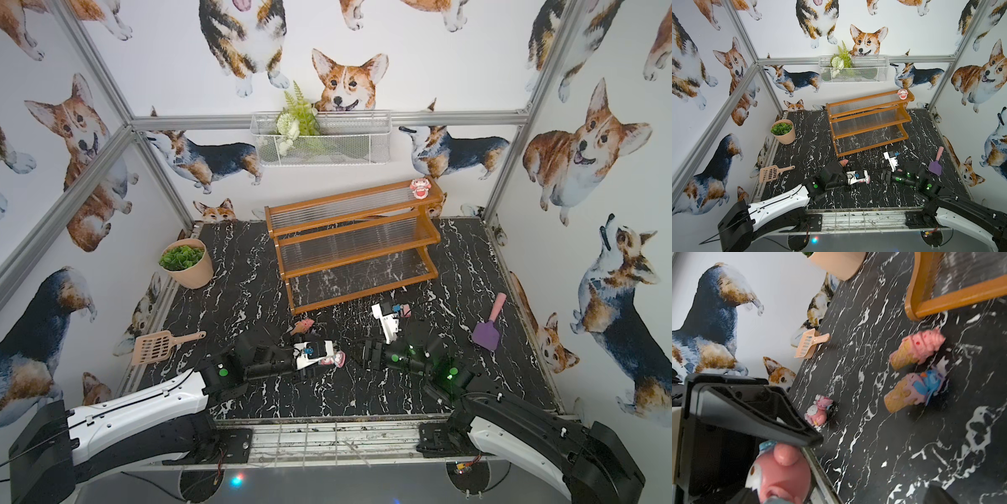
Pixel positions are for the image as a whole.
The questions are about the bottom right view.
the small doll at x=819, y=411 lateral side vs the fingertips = left
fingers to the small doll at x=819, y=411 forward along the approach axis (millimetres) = 291
